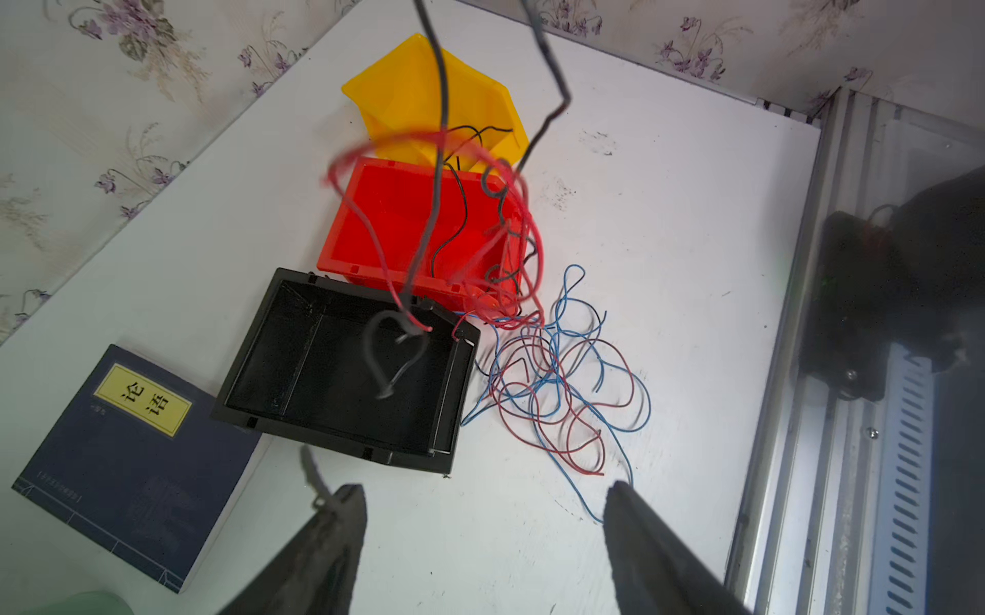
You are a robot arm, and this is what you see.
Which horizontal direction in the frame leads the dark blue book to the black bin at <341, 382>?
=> Right.
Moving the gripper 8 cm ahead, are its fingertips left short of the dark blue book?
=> Yes.
